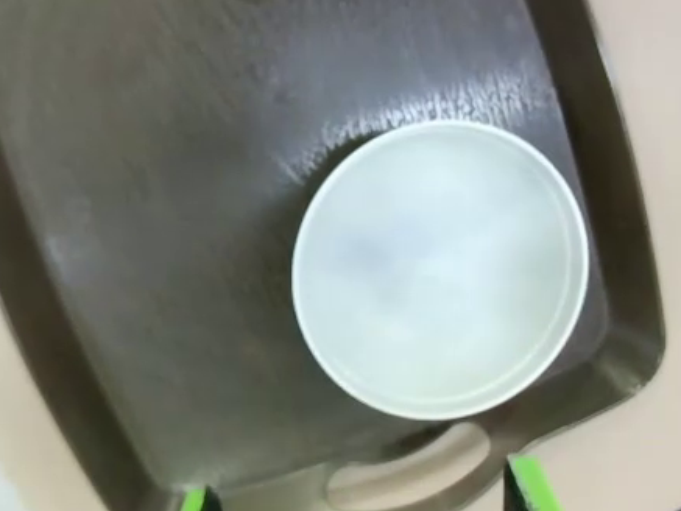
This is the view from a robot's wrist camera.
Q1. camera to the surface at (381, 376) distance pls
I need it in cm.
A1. I'd estimate 21.5 centimeters.

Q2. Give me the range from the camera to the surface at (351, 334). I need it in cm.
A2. It's 21.4 centimeters away.

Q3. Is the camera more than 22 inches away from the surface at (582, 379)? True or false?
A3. False

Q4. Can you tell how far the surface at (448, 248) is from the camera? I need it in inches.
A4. 9.3 inches from the camera.

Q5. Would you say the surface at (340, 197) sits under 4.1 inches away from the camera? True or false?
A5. False

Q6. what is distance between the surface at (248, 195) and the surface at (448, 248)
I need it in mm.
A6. Approximately 88 millimeters.

